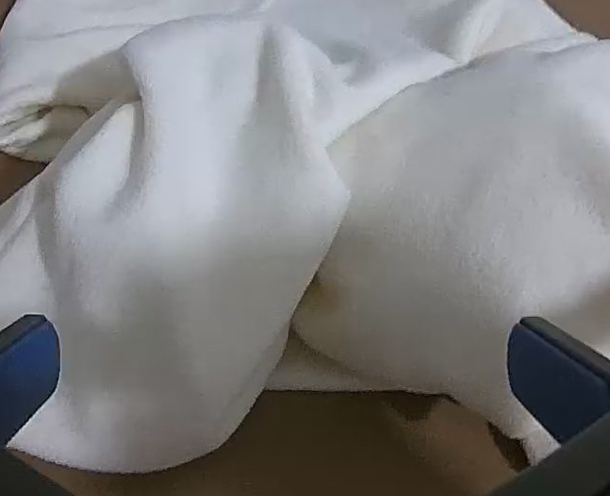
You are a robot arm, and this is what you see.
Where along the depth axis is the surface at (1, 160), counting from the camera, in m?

It's about 0.391 m away.

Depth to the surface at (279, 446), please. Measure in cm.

Close to 31.9 cm.

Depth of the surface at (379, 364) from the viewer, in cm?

It's about 33.2 cm away.

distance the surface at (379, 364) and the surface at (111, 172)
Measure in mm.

Straight line: 153 mm.

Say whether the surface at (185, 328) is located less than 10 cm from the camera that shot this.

no

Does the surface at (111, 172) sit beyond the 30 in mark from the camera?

no

